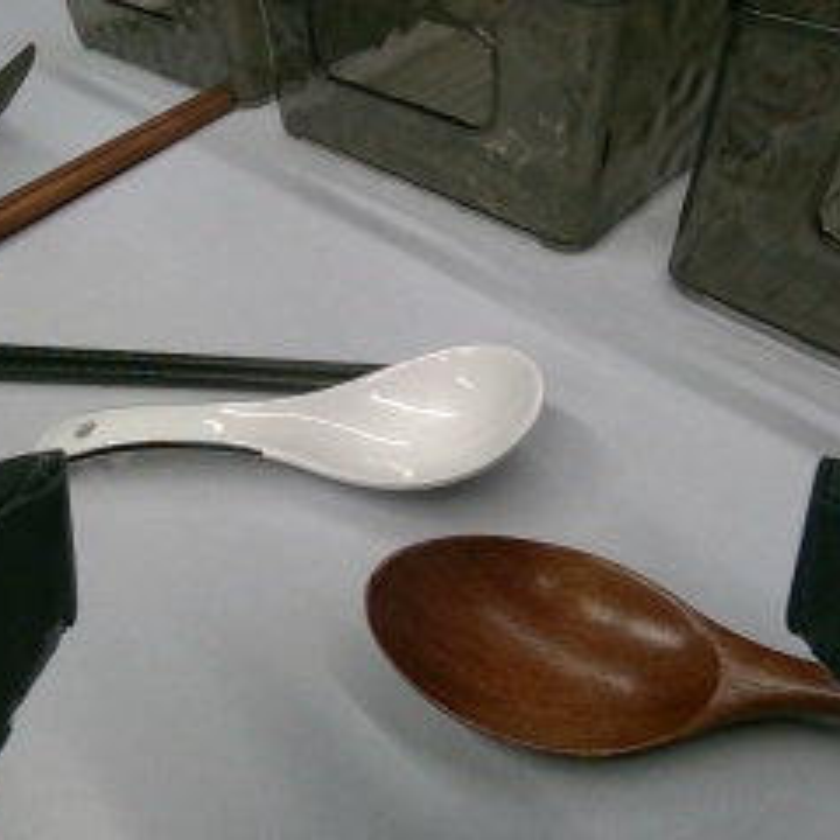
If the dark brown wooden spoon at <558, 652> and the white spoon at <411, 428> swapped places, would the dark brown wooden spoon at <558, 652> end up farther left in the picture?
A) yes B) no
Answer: A)
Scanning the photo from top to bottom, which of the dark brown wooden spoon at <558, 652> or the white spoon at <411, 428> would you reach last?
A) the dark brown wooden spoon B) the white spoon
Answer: A)
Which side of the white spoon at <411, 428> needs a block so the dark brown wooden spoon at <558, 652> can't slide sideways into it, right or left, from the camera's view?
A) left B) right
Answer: B)
